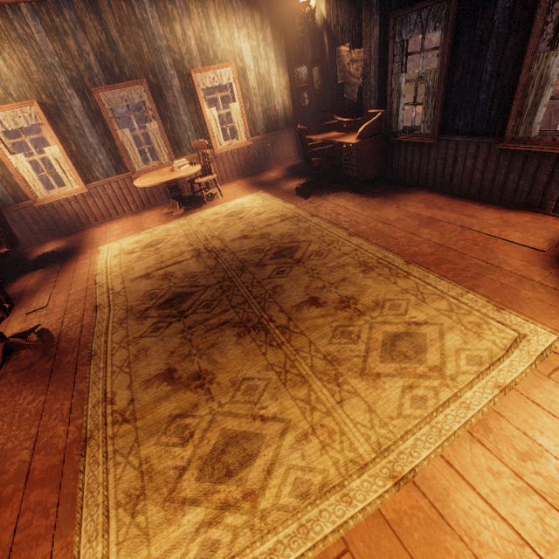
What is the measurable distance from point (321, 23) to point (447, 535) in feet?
24.6

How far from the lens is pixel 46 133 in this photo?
5.46 metres

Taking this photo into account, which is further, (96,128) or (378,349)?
(96,128)

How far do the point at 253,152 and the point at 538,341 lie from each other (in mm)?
7131

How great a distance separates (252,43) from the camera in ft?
21.0

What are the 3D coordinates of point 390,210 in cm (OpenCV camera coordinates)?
(176, -108, 441)

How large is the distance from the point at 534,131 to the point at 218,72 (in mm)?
6073

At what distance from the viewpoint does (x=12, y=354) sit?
3193 mm

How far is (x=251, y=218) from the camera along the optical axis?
5.02m

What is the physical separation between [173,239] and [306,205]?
2467 millimetres

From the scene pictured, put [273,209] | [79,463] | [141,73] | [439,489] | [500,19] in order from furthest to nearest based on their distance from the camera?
[141,73], [273,209], [500,19], [79,463], [439,489]

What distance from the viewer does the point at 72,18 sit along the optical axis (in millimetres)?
4992

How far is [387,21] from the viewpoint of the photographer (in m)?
4.34

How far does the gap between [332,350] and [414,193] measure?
3.67 meters

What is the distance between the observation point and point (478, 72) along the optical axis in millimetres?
3594

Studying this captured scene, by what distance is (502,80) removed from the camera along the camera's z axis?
11.2ft

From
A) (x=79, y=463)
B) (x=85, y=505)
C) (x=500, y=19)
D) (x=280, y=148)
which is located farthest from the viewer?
(x=280, y=148)

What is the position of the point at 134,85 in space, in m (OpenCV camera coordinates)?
(-2.98, -3.98, 5.73)

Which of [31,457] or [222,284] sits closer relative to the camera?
[31,457]

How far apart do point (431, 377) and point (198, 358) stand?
1921mm

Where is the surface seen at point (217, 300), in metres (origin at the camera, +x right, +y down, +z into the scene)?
(-0.72, 0.25, 3.23)

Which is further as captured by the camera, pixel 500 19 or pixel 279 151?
pixel 279 151

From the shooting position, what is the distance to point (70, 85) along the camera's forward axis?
17.6ft
